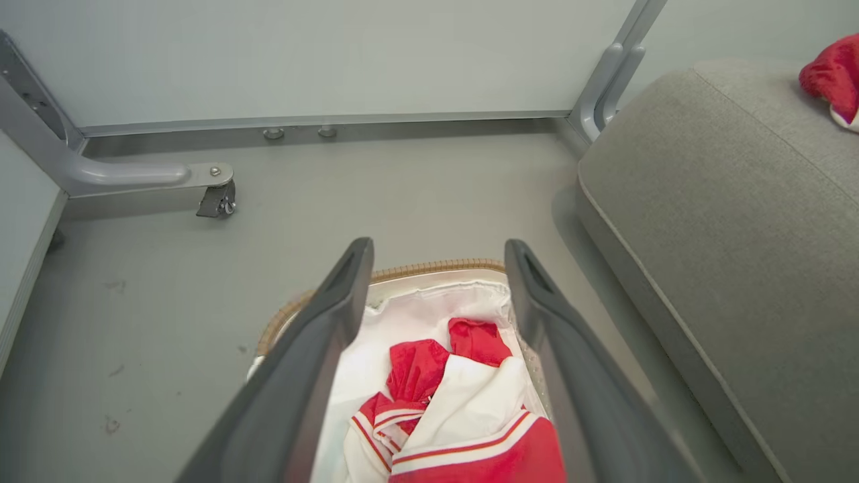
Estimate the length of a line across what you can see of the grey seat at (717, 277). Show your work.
Real size ≈ 47.8 cm
Edges: (717, 60), (717, 431)
Size in pixels = 431 - 60 = 371 px
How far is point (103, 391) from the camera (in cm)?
35.7
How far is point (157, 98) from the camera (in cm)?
47.8
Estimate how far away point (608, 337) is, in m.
0.510
